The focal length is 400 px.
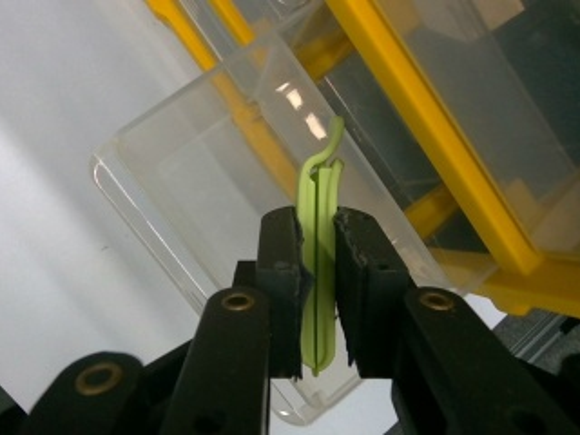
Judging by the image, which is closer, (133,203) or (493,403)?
(493,403)

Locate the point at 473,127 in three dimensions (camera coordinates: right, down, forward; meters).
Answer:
(0.059, -0.029, 0.127)

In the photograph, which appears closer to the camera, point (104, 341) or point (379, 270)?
point (379, 270)

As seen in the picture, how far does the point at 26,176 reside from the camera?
0.294m

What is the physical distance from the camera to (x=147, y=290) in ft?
1.025

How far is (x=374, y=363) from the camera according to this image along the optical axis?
0.081m

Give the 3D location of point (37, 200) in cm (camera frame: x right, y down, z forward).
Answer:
(-19.3, -1.3, 29.5)

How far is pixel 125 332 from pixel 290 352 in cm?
27.2

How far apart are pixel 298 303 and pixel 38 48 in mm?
328

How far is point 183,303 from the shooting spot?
31.8 centimetres

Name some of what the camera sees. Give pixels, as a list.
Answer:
- open clear drawer (189, 182)

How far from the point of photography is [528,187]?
125mm

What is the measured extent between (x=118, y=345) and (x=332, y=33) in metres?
0.272

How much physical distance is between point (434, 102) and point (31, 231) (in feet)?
0.976

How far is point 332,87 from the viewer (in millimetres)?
321

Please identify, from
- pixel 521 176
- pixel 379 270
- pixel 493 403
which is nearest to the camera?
pixel 493 403

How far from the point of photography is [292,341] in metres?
0.078

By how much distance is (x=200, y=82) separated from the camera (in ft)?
0.428
